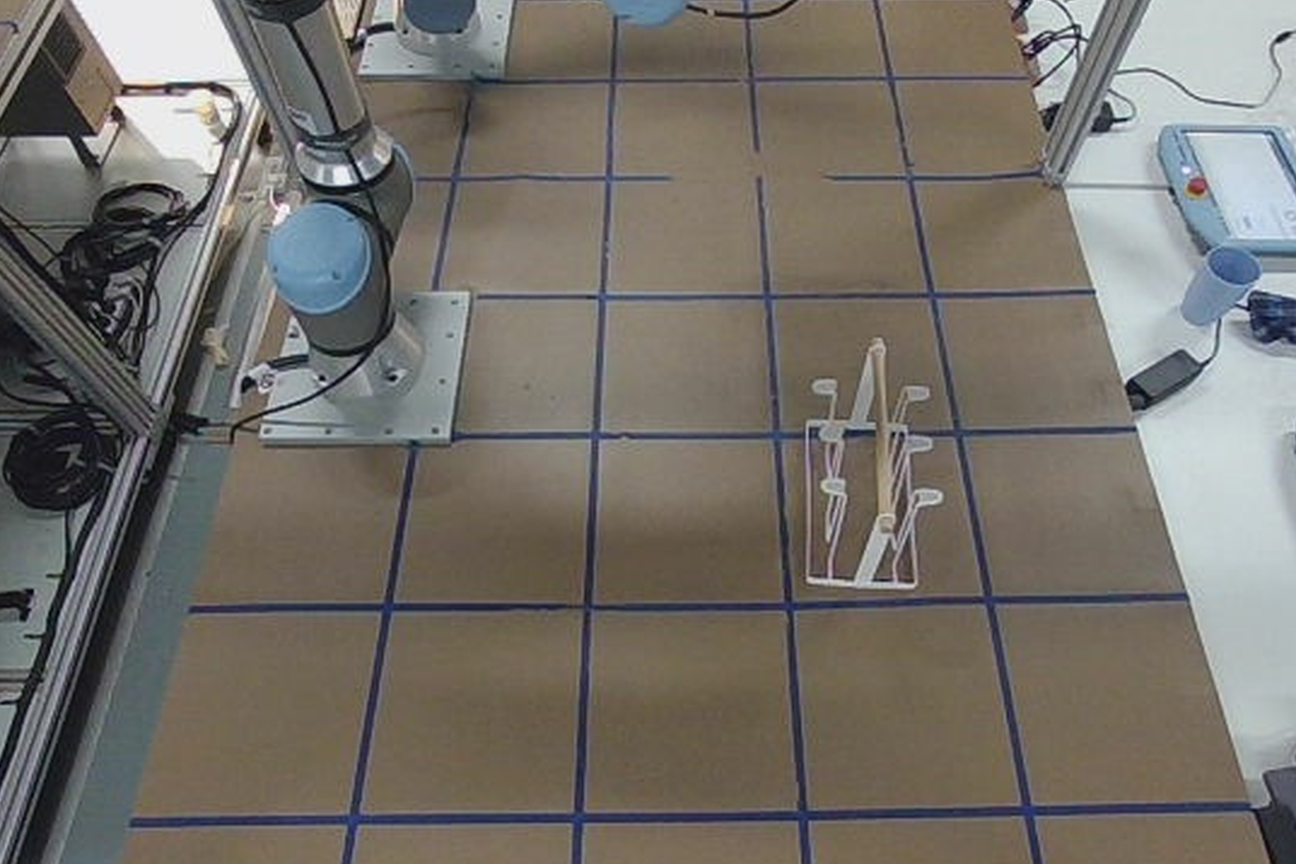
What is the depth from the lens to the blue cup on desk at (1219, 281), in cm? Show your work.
True size ≈ 12.9 cm
Edge pixels: (1191, 316), (1247, 246)
Size in pixels = √((1247 − 1191)² + (316 − 246)²) = 90 px
Focal length ≈ 890 px
Depth = focal length × true size ÷ size in pixels = 890 × 12.9 ÷ 90 = 127.6 cm
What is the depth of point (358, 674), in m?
1.026
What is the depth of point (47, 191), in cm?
232.2
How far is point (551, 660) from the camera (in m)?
1.031
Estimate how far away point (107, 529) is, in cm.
185.4
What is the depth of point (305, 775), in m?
0.969
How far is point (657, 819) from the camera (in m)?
0.944
